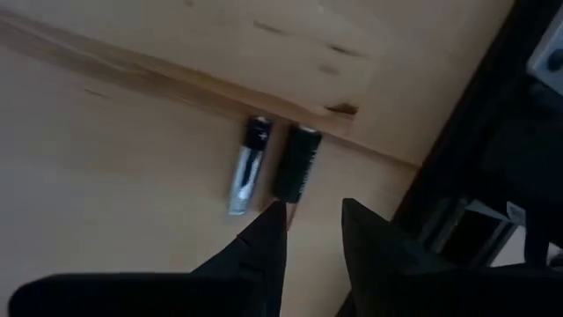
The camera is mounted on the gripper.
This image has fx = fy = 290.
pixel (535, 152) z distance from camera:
10.6 centimeters
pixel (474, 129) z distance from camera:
13.1 centimeters
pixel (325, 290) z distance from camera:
17.0 centimeters
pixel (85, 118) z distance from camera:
10.0 centimeters
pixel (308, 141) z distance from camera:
12.5 centimeters
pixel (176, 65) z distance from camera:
10.2 centimeters
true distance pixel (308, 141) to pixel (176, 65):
6.0 centimeters
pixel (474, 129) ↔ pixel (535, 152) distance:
2.8 centimeters
